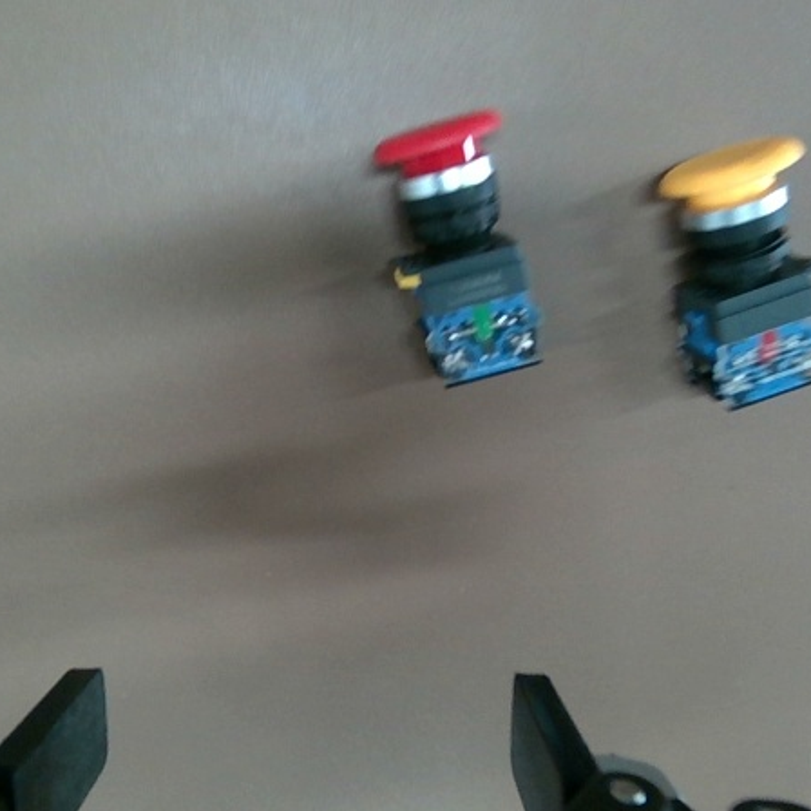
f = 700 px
Q1. If the camera photo were rotated 180 degrees, which side of the orange-capped button at (748, 254) would the red-capped button at (453, 236) appear on: left or right?
(A) right
(B) left
A1. A

Q2. Suppose a robot must pull the orange-capped button at (748, 254), not push it, so it ends up further off-centre in the image. Which side of the orange-capped button at (748, 254) should the gripper hold, left or right?
(A) left
(B) right
A2. B

